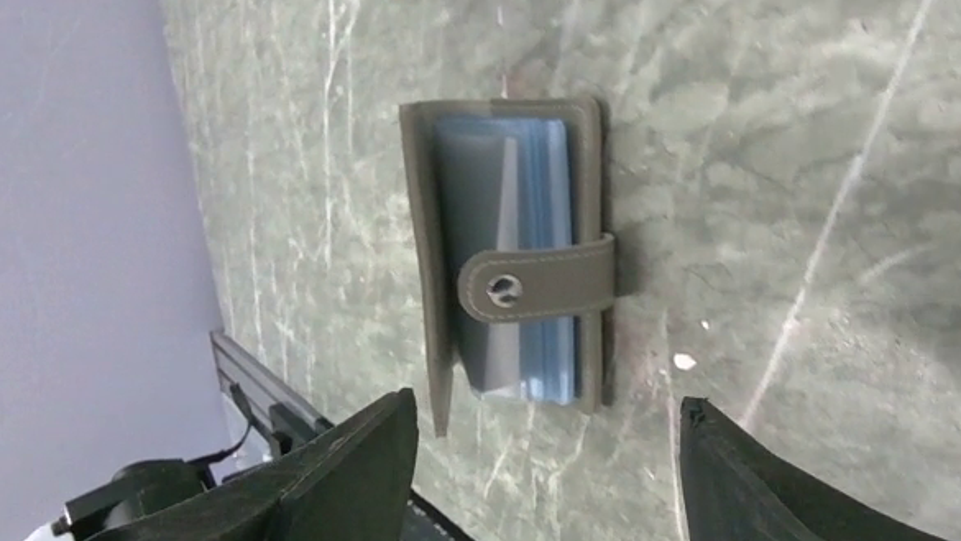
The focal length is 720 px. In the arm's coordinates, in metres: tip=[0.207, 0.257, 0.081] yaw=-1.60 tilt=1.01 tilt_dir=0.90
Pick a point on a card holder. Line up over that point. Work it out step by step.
Card holder: pixel (513, 285)
Going straight down, the gripper lands at: (758, 335)
Gap right in the image ≈ -0.056 m
Gap up in the image ≈ 0.008 m
Image right, in the arm's axes = (cos(yaw), sin(yaw)) = (cos(-1.60), sin(-1.60)) = (-0.029, -1.000)
Image up, in the arm's axes = (-sin(yaw), cos(yaw)) = (1.000, -0.029)
Move = gap right × image right + gap up × image up = -0.056 × (-0.029, -1.000) + 0.008 × (1.000, -0.029) = (0.010, 0.056) m
New position = tip + move = (0.207, 0.257) + (0.010, 0.056) = (0.217, 0.313) m
Distance to move = √(0.010² + 0.056²) = 0.057 m
Lined up before moving (within 0.02 m)? 0.057 ≥ 0.02, so no
